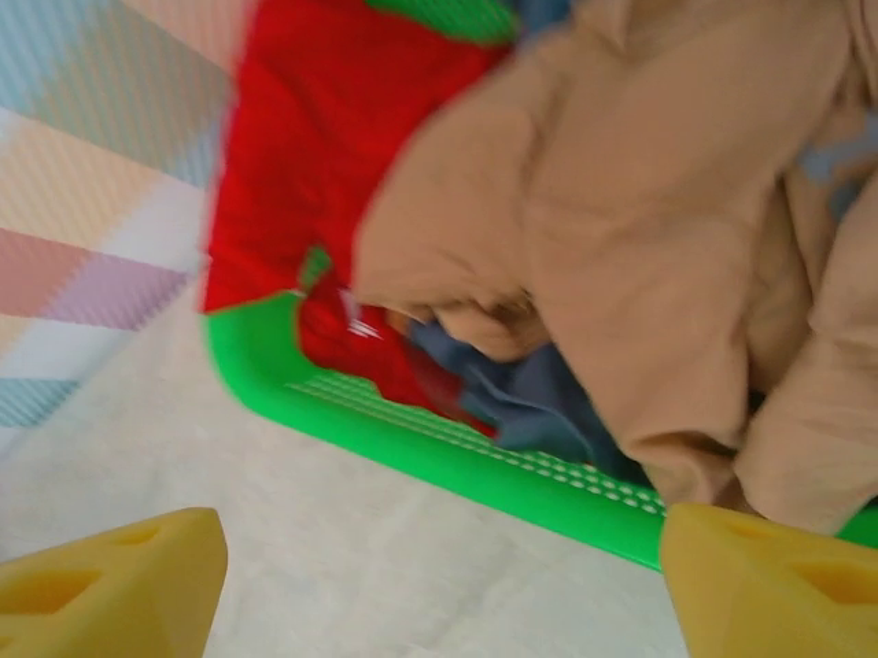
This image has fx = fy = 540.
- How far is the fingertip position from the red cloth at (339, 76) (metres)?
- 0.281 meters.
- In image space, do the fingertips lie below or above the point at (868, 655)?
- Above.
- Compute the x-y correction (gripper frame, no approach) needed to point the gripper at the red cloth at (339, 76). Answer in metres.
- 0.055 meters left, then 0.068 meters up.
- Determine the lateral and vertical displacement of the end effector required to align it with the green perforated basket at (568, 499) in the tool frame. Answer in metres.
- 0.052 meters right, then 0.081 meters down.
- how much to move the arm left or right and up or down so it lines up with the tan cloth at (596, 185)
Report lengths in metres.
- 0.057 meters right, then 0.033 meters up.
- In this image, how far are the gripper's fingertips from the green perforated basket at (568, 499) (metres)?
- 0.134 meters.
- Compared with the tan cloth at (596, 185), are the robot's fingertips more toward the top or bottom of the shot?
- Bottom.
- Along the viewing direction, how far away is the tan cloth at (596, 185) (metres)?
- 0.196 meters.
